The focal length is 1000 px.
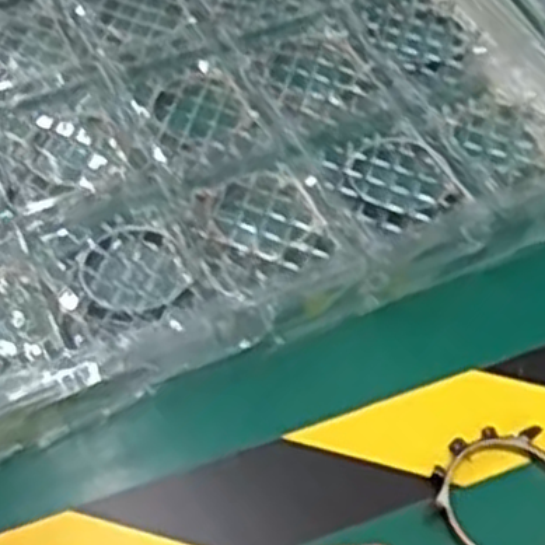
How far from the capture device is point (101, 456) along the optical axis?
14.83 inches

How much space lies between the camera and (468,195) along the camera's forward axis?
1.341 feet

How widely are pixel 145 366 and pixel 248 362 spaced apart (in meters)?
0.042

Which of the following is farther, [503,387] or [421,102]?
[421,102]

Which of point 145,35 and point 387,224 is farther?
point 145,35

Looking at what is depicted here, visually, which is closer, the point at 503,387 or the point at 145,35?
the point at 503,387

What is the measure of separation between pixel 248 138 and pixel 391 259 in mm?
84

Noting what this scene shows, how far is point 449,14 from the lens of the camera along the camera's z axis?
1.573 feet

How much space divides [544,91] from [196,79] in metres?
0.155

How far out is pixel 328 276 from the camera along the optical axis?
1.248 feet

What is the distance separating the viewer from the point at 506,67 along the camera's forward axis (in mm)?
454

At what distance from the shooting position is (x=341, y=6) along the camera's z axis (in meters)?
0.478

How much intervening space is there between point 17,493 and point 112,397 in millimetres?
50

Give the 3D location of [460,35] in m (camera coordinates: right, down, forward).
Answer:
(0.089, -0.112, 0.473)

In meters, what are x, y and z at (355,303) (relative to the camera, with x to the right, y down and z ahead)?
(0.032, 0.012, 0.391)

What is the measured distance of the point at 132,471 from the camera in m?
0.388

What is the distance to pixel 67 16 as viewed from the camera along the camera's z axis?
0.468m

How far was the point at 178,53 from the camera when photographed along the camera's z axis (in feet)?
1.501

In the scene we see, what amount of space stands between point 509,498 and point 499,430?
2.4cm

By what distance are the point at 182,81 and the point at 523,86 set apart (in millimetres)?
153

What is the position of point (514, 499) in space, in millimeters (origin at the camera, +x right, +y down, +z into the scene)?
(83, 77, 356)
